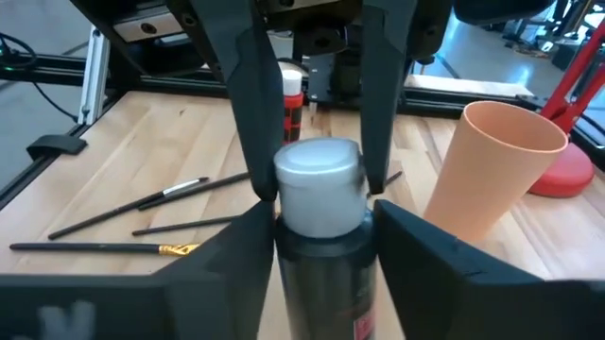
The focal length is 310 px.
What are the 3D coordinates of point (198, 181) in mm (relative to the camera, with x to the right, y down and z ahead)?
(-115, 11, 348)

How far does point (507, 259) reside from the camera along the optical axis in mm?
300

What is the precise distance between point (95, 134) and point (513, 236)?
524 mm

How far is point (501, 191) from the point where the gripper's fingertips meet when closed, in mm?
206

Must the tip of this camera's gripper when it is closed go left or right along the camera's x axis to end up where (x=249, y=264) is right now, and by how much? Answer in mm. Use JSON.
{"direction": "left", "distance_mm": 23}

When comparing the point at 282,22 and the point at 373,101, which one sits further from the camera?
the point at 282,22

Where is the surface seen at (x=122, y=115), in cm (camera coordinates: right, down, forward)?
(-26.2, -8.3, 44.8)

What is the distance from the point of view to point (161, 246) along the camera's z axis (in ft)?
0.902

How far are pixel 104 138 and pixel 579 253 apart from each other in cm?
57.1

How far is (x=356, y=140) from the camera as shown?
0.442m

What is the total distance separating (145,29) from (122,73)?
420 mm

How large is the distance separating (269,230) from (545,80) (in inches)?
147.79

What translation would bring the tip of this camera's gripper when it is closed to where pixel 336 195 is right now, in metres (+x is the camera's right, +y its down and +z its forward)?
(0.000, -0.012, -0.021)

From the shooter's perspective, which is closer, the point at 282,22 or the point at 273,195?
the point at 273,195

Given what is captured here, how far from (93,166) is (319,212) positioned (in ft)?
1.205

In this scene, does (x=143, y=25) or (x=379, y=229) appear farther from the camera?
(x=143, y=25)

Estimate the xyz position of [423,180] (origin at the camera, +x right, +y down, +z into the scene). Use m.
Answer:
(0.154, 0.011, 0.383)

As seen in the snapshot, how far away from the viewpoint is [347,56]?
0.468m

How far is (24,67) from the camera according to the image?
1.633 ft

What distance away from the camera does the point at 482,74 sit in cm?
288.9

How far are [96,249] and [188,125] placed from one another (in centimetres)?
21.9

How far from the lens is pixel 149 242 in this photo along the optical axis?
0.286 m

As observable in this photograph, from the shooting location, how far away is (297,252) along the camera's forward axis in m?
0.093

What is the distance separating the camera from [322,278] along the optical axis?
92mm

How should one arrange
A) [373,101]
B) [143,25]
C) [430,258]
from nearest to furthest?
1. [430,258]
2. [373,101]
3. [143,25]

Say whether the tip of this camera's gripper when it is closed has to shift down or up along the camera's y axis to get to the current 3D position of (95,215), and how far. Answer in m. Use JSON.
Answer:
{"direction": "down", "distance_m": 0.026}

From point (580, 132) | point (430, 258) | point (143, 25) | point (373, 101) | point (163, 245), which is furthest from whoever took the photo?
point (580, 132)
